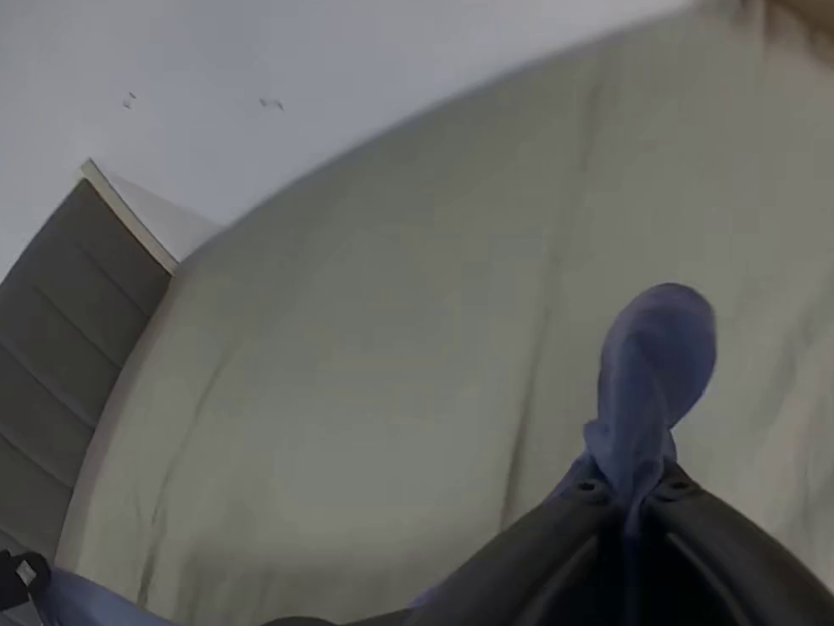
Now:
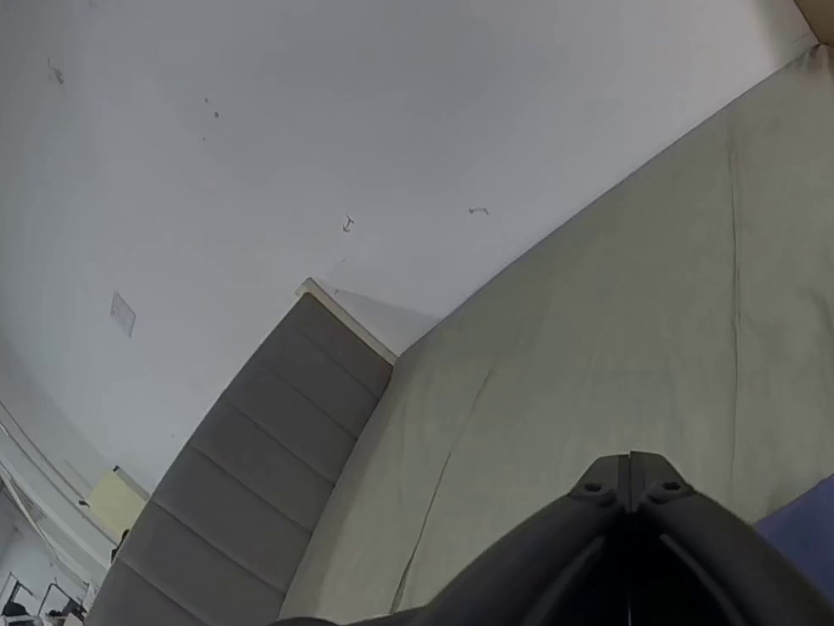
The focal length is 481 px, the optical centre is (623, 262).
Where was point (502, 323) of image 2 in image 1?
[258, 273]
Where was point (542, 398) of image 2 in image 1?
[254, 443]
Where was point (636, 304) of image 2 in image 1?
[386, 339]
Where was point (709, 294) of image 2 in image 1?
[480, 384]
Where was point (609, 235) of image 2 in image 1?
[401, 183]
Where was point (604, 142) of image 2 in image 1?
[439, 42]
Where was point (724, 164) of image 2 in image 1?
[574, 125]
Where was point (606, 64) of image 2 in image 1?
out of view
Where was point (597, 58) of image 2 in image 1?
out of view
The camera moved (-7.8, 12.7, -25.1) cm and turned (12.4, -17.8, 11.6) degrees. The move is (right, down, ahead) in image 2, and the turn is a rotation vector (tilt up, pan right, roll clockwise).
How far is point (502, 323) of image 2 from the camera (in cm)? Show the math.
Same point in image 1: (258, 273)
Lens distortion: too large to triangulate
Depth: about 96.7 cm
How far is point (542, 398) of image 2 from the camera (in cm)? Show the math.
Same point in image 1: (254, 443)
Lens distortion: too large to triangulate
Depth: about 64.0 cm
